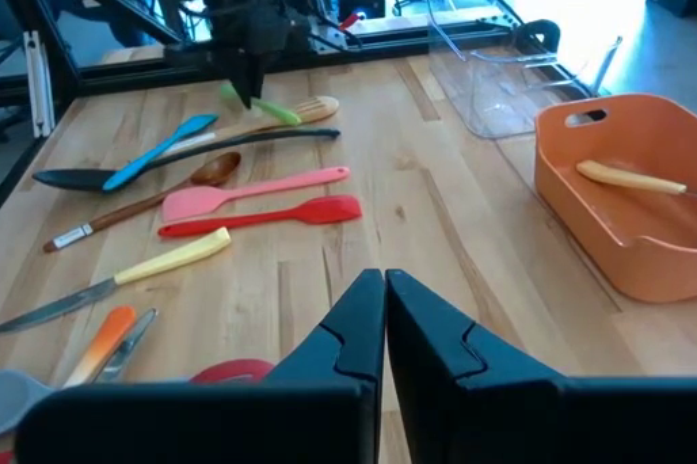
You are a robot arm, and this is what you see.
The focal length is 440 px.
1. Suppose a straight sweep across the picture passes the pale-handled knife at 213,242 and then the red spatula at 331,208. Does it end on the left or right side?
Right
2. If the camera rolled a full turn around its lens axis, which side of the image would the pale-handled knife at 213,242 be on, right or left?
Left
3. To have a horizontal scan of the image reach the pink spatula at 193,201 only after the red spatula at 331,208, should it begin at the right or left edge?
Right
